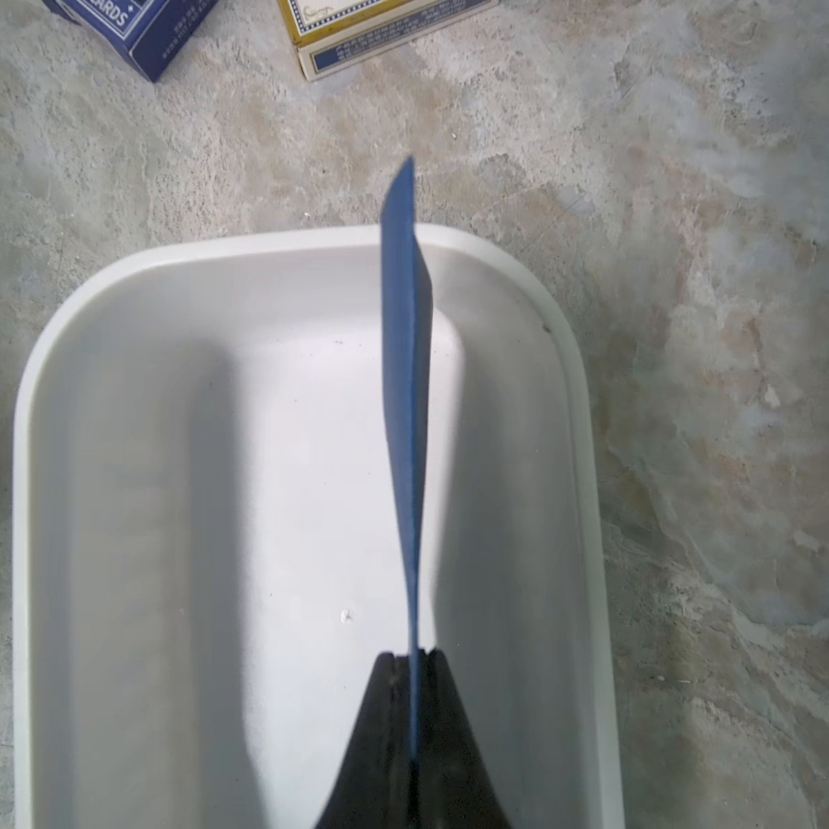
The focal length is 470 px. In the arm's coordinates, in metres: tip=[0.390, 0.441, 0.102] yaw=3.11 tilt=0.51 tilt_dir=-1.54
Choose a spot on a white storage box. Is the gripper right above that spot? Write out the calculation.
White storage box: pixel (206, 577)
Where the gripper would land: (412, 555)
Error right in the image: about -0.085 m
Error up in the image: about -0.010 m
Image right, in the arm's axes = (cos(yaw), sin(yaw)) = (cos(3.11), sin(3.11)) = (-1.000, 0.032)
Image up, in the arm's axes = (-sin(yaw), cos(yaw)) = (-0.032, -1.000)
Move = error right * image right + error up * image up = -0.085 * (-1.000, 0.032) + (-0.010) * (-0.032, -1.000) = (0.085, 0.007) m
New position = tip + move = (0.390, 0.441) + (0.085, 0.007) = (0.475, 0.448) m
Length of the move = sqrt(0.085^2 + 0.007^2) = 0.085 m
Lined up (within 0.02 m)? 0.085 >= 0.02, so no
